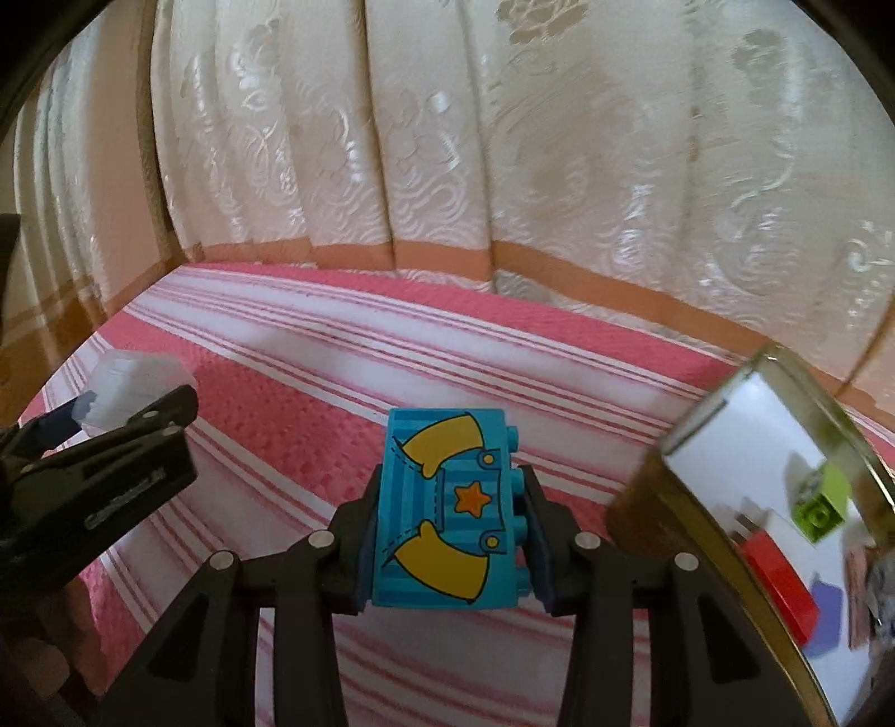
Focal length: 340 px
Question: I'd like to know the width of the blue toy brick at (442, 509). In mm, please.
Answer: approx. 38 mm

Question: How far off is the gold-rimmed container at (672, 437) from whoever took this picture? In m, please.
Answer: approx. 0.114 m

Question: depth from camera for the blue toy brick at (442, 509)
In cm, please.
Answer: approx. 9.0 cm

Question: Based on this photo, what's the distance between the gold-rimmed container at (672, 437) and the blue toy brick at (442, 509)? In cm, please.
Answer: approx. 9.3 cm

